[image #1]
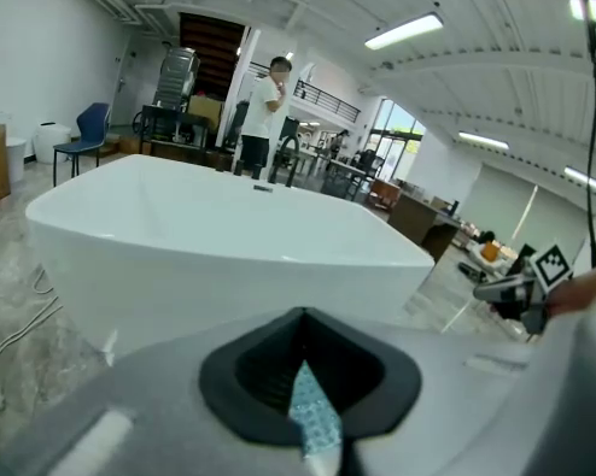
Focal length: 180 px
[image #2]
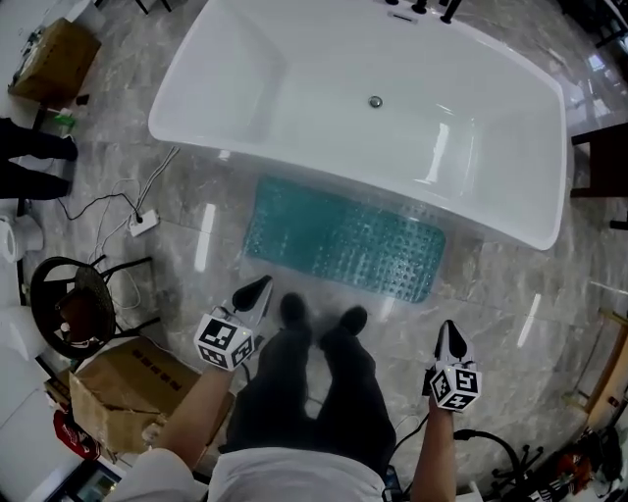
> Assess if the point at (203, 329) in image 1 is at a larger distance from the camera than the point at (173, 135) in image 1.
no
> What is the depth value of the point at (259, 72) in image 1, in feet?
around 19.8 feet
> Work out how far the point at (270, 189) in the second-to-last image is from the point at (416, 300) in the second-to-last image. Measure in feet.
around 5.2 feet
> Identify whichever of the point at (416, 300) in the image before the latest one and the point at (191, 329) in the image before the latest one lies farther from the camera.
the point at (416, 300) in the image before the latest one
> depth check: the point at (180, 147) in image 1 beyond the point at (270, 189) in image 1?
yes
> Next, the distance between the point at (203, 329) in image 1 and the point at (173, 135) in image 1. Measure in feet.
around 10.8 feet
